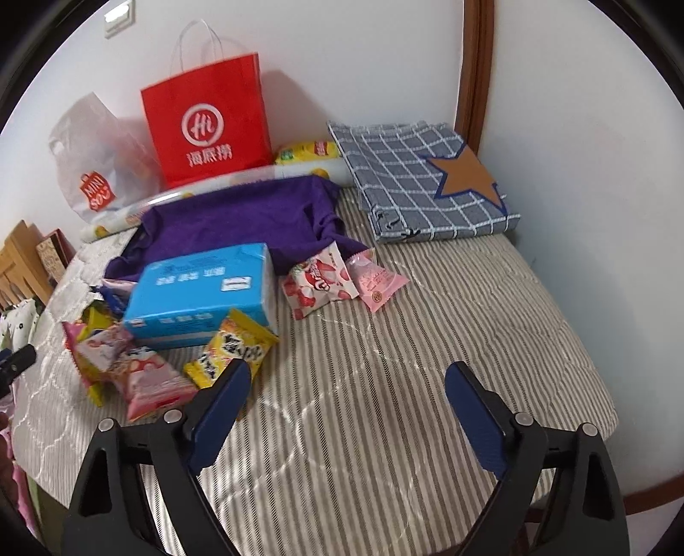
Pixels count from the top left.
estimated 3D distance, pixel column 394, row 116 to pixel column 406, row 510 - 67.9 centimetres.
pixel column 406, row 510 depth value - 14.3 centimetres.
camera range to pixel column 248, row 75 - 30.0 centimetres.
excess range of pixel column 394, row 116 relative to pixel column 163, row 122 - 18.6 centimetres.
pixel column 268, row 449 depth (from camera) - 17.6 centimetres.
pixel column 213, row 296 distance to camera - 20.7 centimetres.
